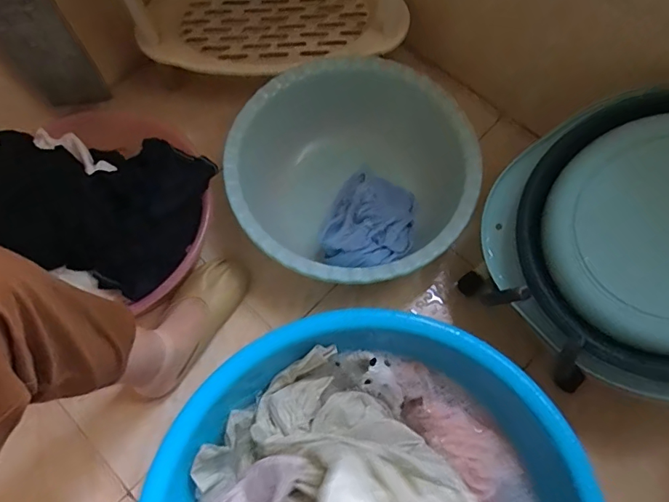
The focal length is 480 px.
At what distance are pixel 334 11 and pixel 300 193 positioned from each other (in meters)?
0.357

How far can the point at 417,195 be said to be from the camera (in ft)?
2.786

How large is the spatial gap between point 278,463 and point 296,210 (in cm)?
42.0

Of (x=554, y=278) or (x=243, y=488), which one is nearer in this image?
(x=243, y=488)

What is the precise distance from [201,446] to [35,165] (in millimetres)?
434

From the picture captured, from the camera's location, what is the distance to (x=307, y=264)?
0.664 meters

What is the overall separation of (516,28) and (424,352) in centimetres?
51.0

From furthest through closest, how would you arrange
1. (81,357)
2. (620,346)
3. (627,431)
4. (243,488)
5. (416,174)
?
1. (416,174)
2. (627,431)
3. (620,346)
4. (243,488)
5. (81,357)

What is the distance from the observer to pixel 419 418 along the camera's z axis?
24.53 inches

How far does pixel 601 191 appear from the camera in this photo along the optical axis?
57.6cm

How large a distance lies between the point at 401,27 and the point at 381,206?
0.325 m

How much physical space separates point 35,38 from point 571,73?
0.803m

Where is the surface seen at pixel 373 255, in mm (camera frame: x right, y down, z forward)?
(59, 6, 723)

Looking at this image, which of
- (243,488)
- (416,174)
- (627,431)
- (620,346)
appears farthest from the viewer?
(416,174)

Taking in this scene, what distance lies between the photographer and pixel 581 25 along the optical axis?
686mm

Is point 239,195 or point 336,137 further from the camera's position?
point 336,137

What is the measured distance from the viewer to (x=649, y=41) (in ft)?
2.121

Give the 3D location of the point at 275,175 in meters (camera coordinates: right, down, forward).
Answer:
(-0.097, -0.125, 0.794)

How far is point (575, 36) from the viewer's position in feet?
2.286

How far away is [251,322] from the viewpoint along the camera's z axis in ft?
2.503

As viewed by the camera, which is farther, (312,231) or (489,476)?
(312,231)

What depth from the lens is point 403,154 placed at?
2.722 ft

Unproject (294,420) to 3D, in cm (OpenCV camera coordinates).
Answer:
(-4.9, 20.9, 59.2)
